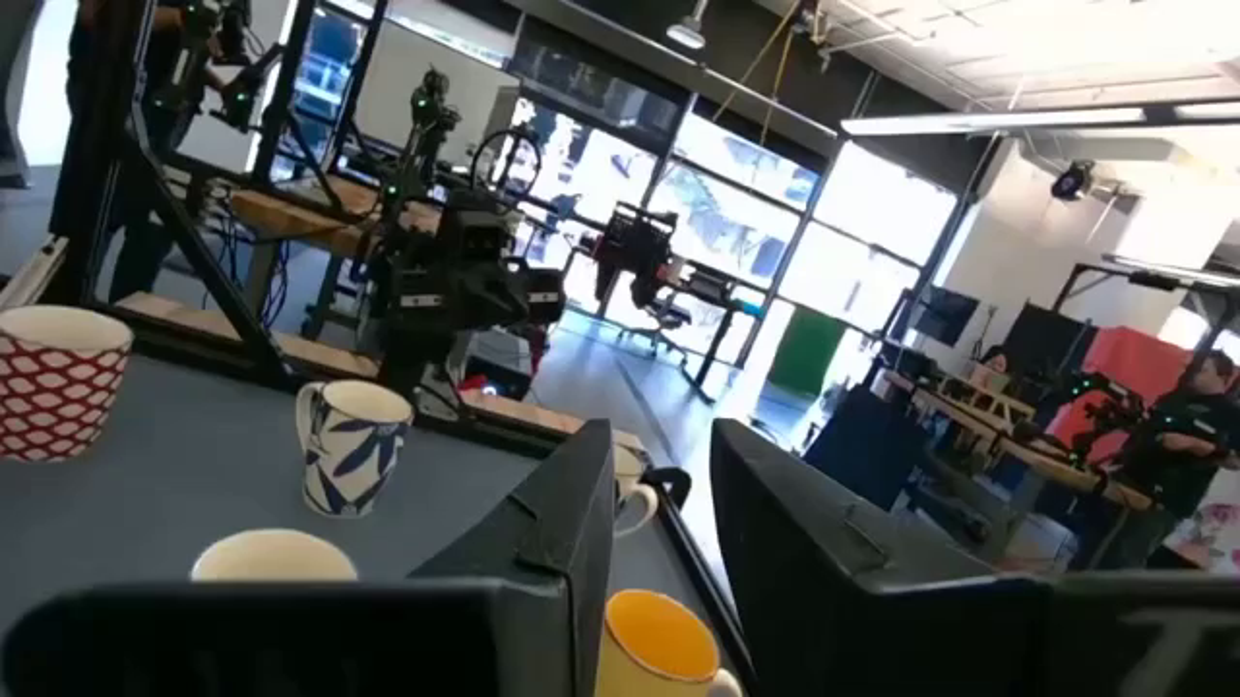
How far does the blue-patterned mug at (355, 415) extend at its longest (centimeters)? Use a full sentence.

At full length, the blue-patterned mug at (355, 415) measures close to 12.2 cm.

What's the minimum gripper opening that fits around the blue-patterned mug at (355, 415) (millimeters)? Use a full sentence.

The physical width of the blue-patterned mug at (355, 415) comes out to 86 mm.

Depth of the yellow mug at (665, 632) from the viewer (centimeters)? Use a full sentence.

The yellow mug at (665, 632) is at a depth of 45.9 cm.

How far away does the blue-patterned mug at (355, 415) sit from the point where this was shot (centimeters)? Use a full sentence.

The camera sees the blue-patterned mug at (355, 415) at a depth of 54.3 cm.

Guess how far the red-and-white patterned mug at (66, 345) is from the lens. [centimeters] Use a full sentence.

Relative to the camera, the red-and-white patterned mug at (66, 345) sits at a depth of 48.2 cm.

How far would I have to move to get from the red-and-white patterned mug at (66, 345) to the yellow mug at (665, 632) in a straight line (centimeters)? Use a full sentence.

A string stretched from the red-and-white patterned mug at (66, 345) to the yellow mug at (665, 632) would measure 50.4 cm.

